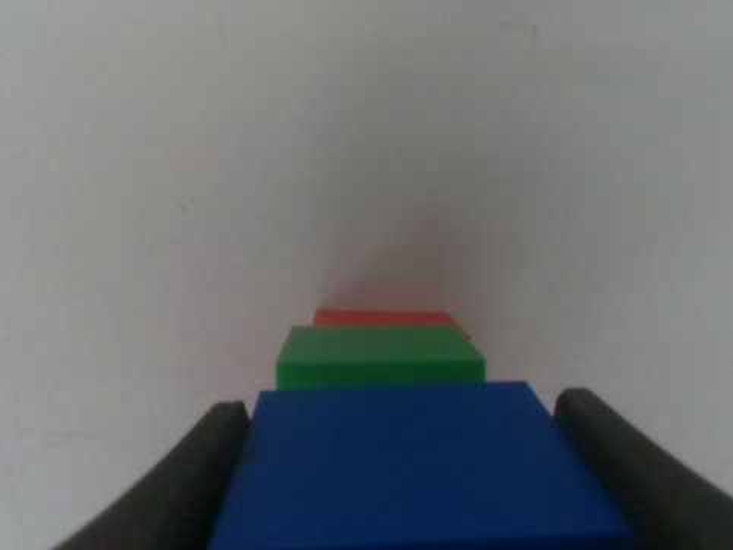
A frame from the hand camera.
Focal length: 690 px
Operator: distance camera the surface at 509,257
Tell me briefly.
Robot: About 258 mm.
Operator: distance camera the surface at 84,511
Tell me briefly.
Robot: About 252 mm.
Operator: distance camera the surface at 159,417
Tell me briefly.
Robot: About 250 mm.
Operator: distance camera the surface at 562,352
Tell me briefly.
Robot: About 262 mm.
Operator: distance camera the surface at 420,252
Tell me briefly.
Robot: About 254 mm.
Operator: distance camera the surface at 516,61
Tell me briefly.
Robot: About 251 mm.
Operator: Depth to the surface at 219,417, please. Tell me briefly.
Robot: Its depth is about 111 mm.
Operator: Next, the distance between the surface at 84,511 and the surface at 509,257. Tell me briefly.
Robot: They're about 179 mm apart.
